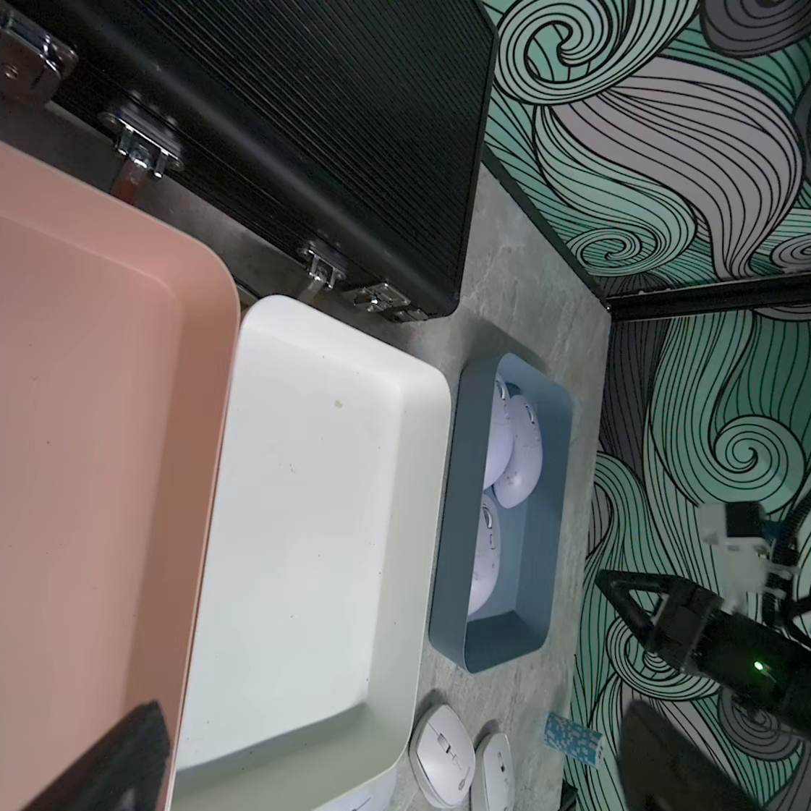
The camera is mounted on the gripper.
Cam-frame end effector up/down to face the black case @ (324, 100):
Up.
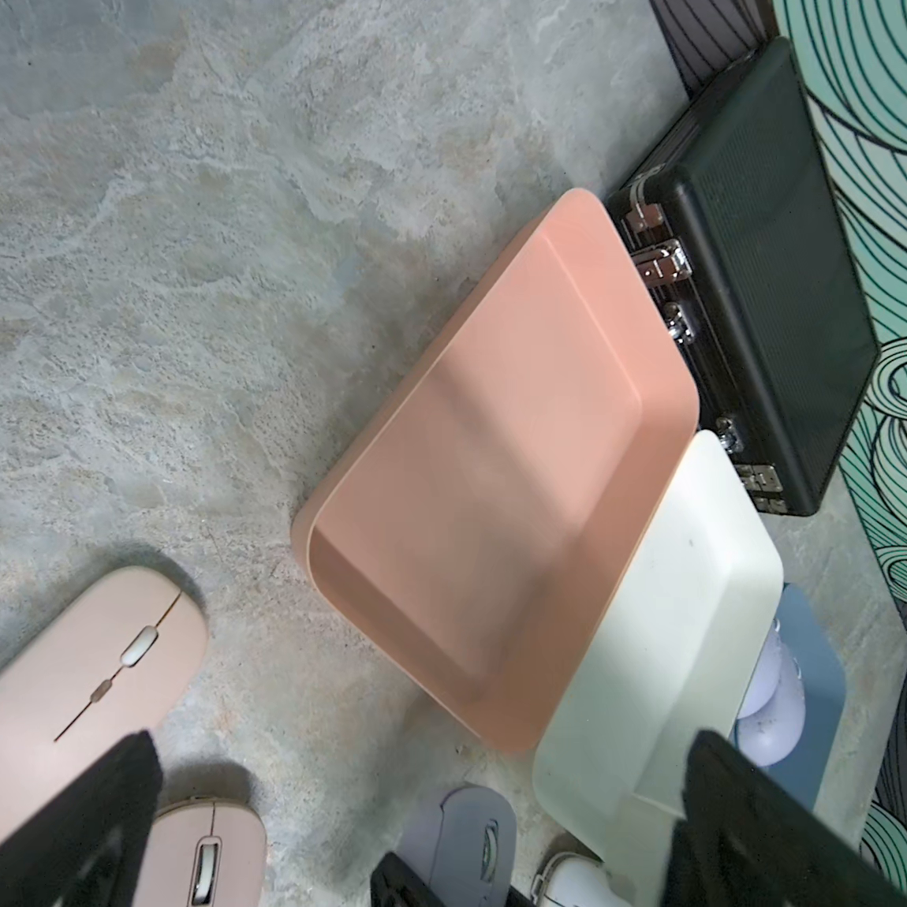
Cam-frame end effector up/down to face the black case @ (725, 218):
Up.
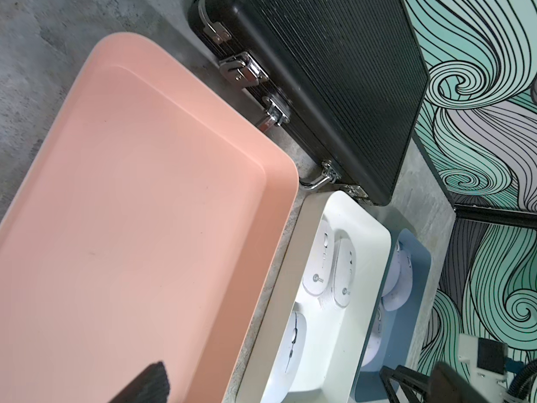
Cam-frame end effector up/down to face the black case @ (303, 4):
Up.
